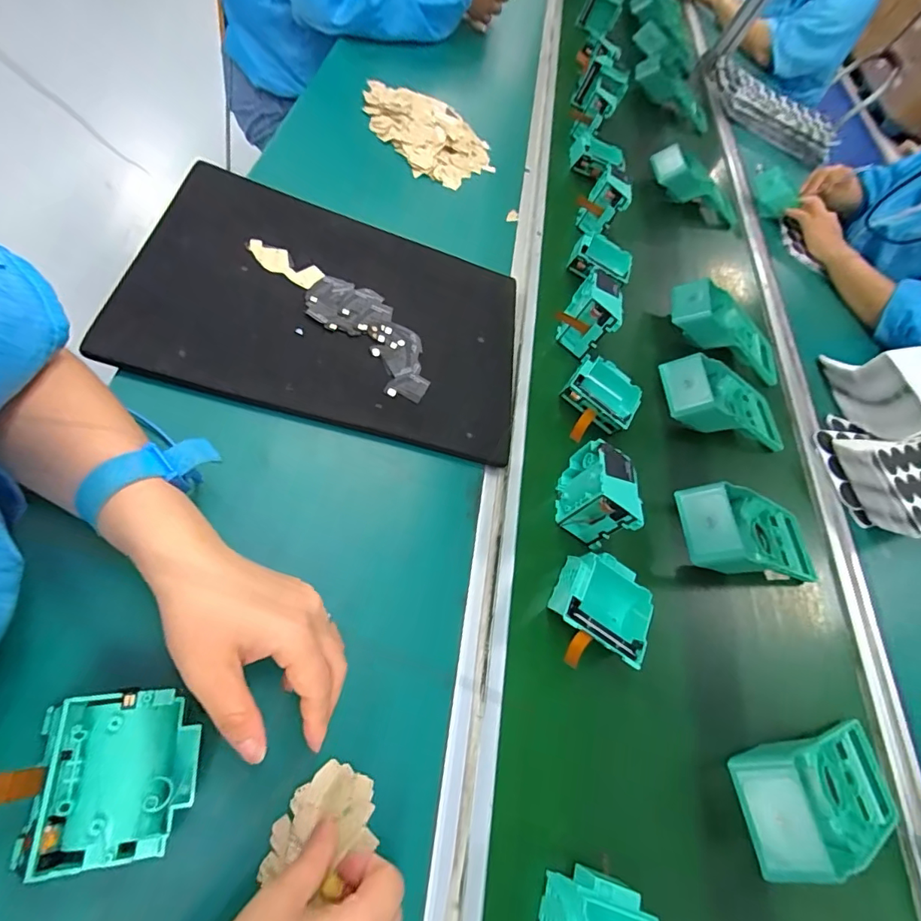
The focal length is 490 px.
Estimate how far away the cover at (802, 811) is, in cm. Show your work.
Opposite edges: (795, 739), (840, 883)
Real span ≈ 12.4 cm
Apparent span = √((840 − 795)² + (883 − 739)²) = 151 px
Distance = focal length × real span ÷ apparent span = 490 × 12.4 ÷ 151 = 40.2 cm
